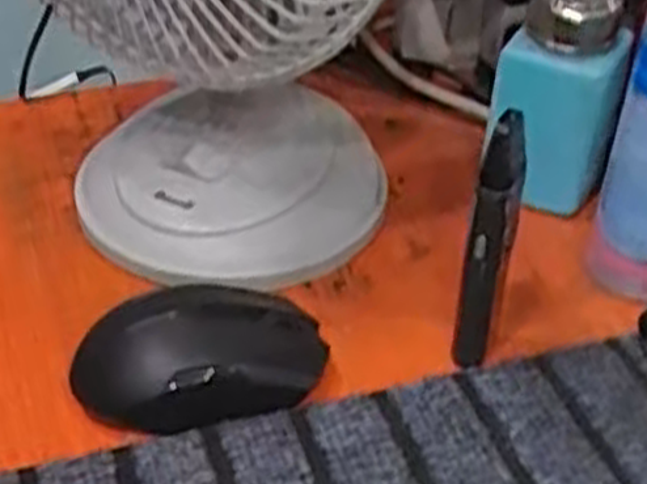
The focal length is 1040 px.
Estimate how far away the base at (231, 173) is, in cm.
50.3
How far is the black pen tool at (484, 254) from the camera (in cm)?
39.6
